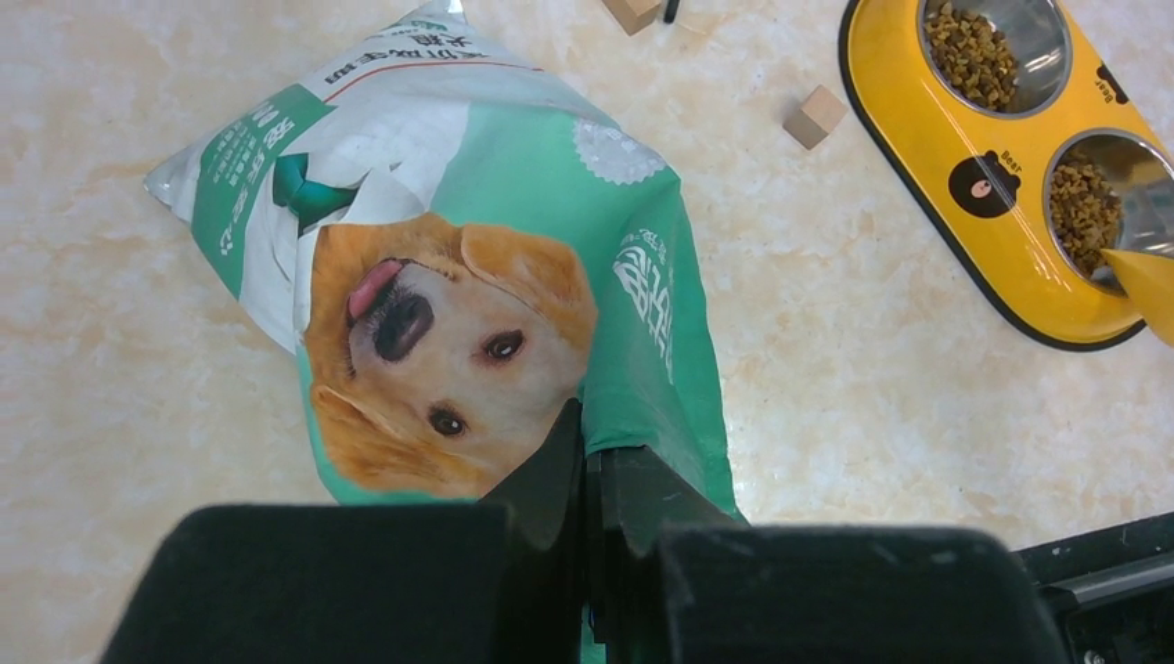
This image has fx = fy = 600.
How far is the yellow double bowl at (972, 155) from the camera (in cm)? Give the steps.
Actual span: about 18.8 cm
Edges: (937, 226), (1125, 93)
Span in pixels = sqrt((1125 - 937)^2 + (226 - 93)^2) = 230 px
Distance from the camera = focal length * actual span / span in pixels = 600 * 18.8 / 230 = 49.0 cm
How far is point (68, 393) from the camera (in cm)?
37.1
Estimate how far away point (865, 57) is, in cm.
48.8
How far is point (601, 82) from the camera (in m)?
0.461
